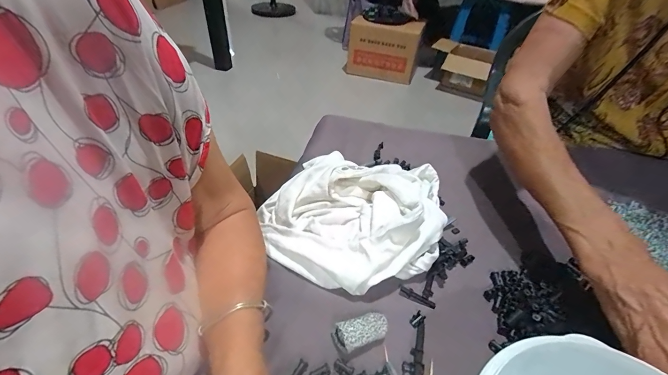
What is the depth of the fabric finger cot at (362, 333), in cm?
28.2
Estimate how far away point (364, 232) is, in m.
0.329
